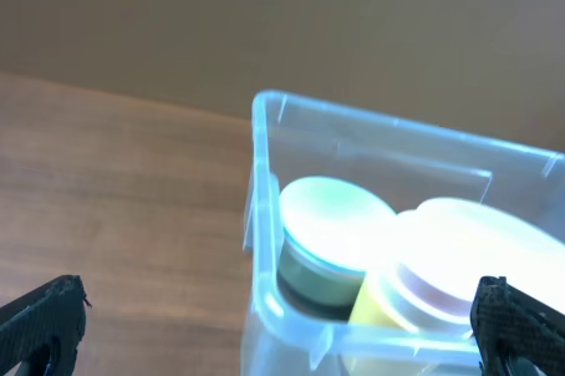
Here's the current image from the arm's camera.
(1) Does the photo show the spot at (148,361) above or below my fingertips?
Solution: below
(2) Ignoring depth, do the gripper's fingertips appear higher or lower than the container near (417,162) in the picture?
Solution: lower
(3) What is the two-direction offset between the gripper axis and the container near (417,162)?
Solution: right 5.9 inches, down 5.3 inches
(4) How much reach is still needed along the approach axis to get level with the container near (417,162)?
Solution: 12.9 inches
